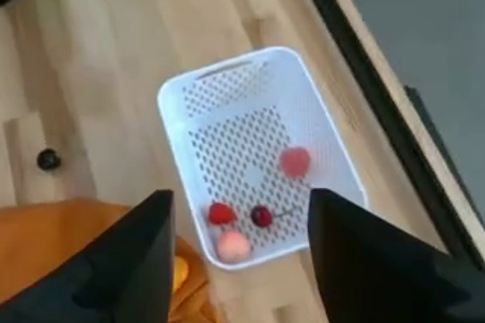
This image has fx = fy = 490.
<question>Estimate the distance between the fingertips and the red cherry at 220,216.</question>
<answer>Close to 39.4 cm.</answer>
